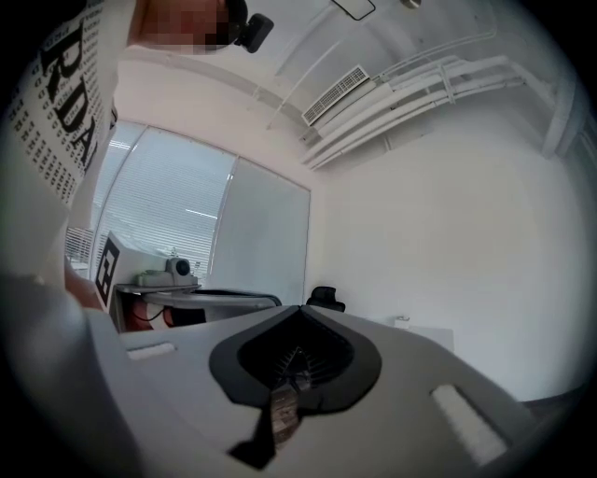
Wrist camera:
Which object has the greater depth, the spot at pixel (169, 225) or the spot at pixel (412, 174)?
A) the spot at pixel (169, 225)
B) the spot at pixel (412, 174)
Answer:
B) the spot at pixel (412, 174)
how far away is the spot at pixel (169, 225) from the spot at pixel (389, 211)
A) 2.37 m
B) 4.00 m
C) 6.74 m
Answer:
A) 2.37 m
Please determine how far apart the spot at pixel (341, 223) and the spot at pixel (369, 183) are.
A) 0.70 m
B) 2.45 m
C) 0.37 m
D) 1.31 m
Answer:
A) 0.70 m
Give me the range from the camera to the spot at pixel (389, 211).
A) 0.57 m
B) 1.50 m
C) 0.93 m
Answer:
B) 1.50 m
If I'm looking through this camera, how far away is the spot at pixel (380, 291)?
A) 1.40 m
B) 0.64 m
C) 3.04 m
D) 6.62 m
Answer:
A) 1.40 m
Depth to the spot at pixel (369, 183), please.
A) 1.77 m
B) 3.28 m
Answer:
A) 1.77 m
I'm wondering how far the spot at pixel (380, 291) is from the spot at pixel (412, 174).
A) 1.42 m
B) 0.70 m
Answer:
A) 1.42 m
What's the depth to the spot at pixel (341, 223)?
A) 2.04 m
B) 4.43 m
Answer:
A) 2.04 m
